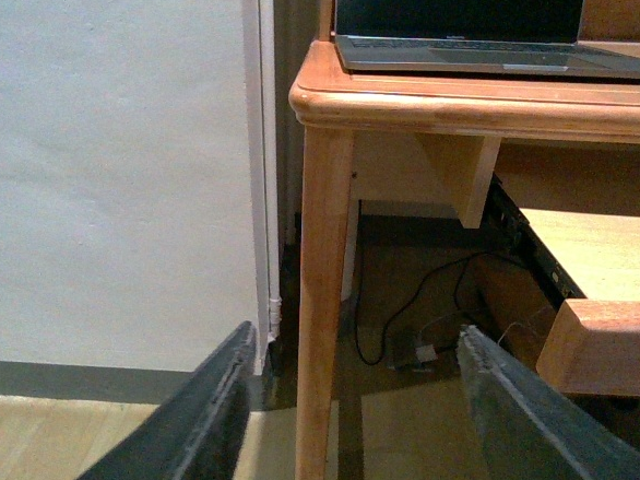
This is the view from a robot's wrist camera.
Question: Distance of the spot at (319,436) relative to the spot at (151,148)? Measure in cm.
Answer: Roughly 47.7 cm.

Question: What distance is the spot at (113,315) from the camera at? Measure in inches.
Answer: Looks like 32.8 in.

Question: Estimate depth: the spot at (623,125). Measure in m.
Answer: Roughly 0.305 m.

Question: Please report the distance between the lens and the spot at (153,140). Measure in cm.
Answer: 65.7 cm, roughly.

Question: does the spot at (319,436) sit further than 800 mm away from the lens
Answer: No

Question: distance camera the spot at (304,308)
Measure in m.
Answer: 0.420 m from the camera.

